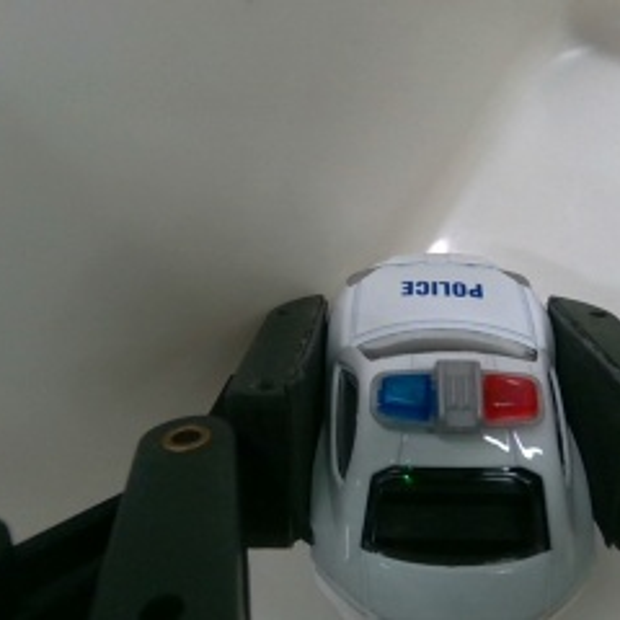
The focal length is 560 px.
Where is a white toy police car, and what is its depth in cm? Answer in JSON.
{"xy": [453, 515], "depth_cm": 7.6}
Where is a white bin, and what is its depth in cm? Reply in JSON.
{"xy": [135, 169], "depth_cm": 6.8}
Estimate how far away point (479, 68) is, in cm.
11.8
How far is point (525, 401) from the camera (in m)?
0.080
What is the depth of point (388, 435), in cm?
7.8
